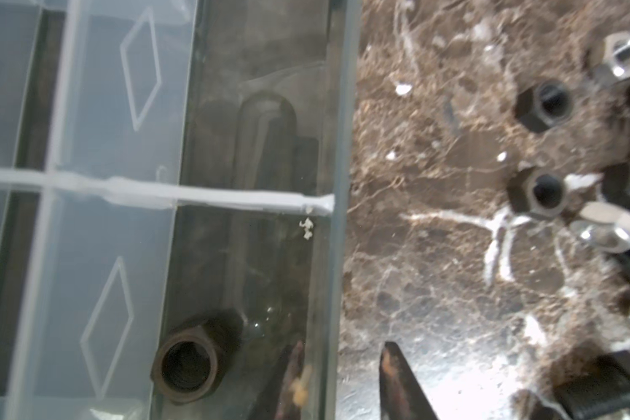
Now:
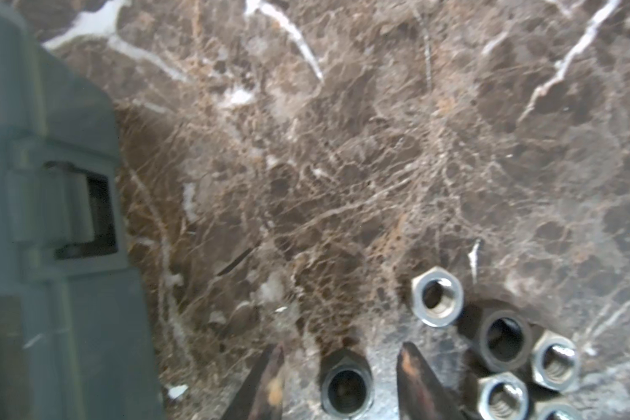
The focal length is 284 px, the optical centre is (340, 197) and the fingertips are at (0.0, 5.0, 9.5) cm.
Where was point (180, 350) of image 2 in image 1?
[408, 58]
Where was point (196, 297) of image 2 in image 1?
[423, 22]
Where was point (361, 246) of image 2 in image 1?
[555, 16]
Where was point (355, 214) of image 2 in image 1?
out of view
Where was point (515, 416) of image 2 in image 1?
out of view
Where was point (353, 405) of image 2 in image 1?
[558, 113]
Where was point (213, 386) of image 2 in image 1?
[431, 93]
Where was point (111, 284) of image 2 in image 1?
out of view
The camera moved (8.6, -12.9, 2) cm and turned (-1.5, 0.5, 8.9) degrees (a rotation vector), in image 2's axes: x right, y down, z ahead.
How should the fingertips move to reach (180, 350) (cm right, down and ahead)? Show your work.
Match in image 1: (408, 58)
Lens distortion: small
Without the rotation = (408, 58) rotated by (1.5, -0.5, -8.9) degrees = (383, 40)
Shift in y = 40 - 350 = -310 px
Pixels from centre = 40 - 197 = -157 px
Depth = (focal length × move down - pixels from centre × move ahead) / shift = (284 × (-12.9) - (-157) × 2) / (-310) = (-3663.6 - (-314)) / (-310) = -3349.6 / (-310) = 10.8 cm
Right of the camera ≈ -6.1 cm
Down from the camera ≈ 5.5 cm
Offset = (right, down, depth) - fingertips = (-6.1, 5.5, 10.8) - (0.0, 5.0, 9.5) = (-6.1, 0.5, 1.3) cm
Is that point where the fingertips would close? no
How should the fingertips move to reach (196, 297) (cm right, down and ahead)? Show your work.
Match in image 1: (423, 22)
Lens distortion: small
Without the rotation = (423, 22) rotated by (1.5, -0.5, -8.9) degrees = (393, 1)
Shift in y = 1 - 297 = -296 px
Pixels from centre = 1 - 197 = -196 px
Depth = (focal length × move down - pixels from centre × move ahead) / shift = (284 × (-12.9) - (-196) × 2) / (-296) = (-3663.6 - (-392)) / (-296) = -3271.6 / (-296) = 11.1 cm
Right of the camera ≈ -5.7 cm
Down from the camera ≈ 3.6 cm
Offset = (right, down, depth) - fingertips = (-5.7, 3.6, 11.1) - (0.0, 5.0, 9.5) = (-5.7, -1.4, 1.6) cm
Is that point where the fingertips would close? no
